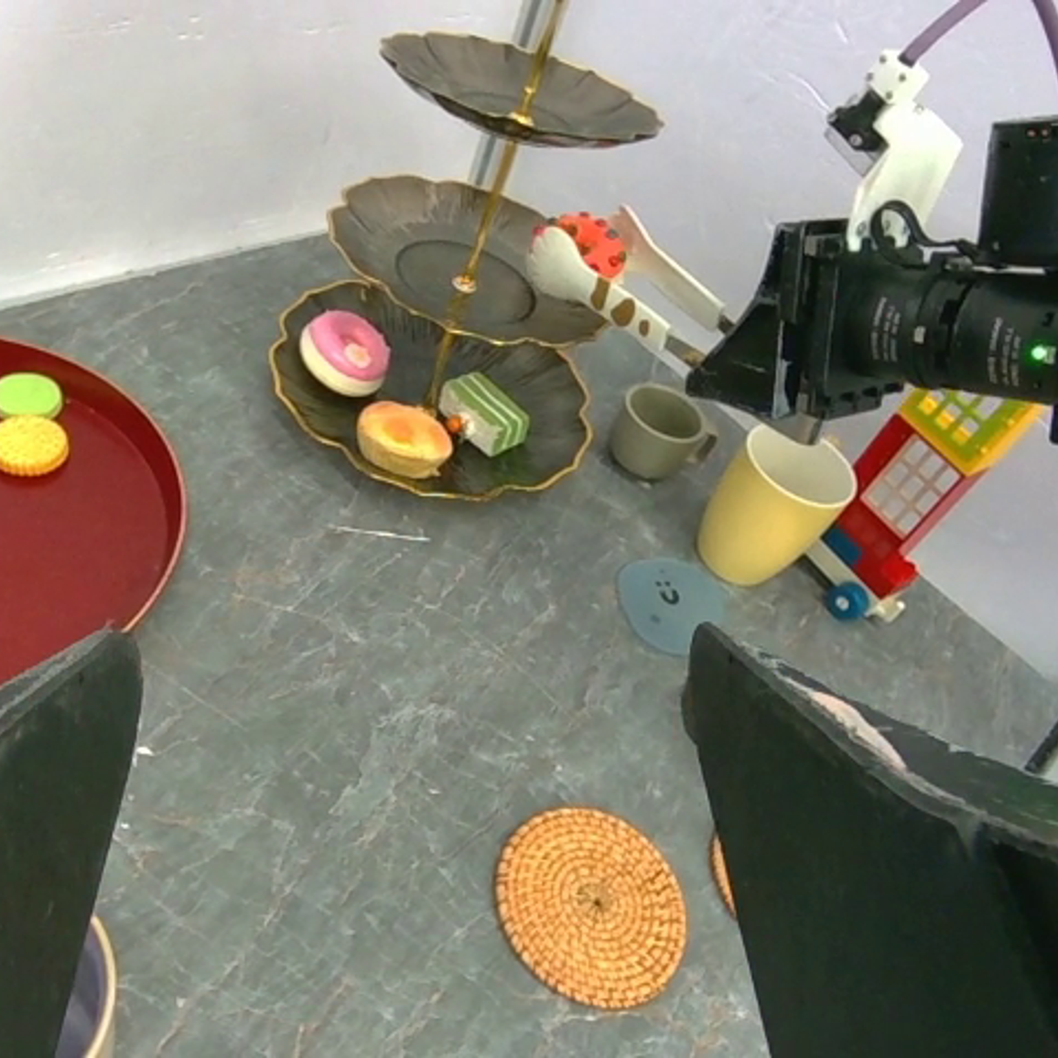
Which of the green cake located at (x=488, y=408) and the red cake located at (x=587, y=239) is at the greater distance from the camera?

The green cake.

how wide is the orange cake located at (x=404, y=435), more than 100 mm? (yes/no)

No.

teleop here, will the pink doughnut fit between the pads at 90 mm open? (yes/no)

Yes.

What distance separates the pink doughnut from the camera?

Approx. 696 mm.

What depth would a depth sensor at the camera report for the orange cake located at (x=404, y=435)?

Approx. 646 mm.

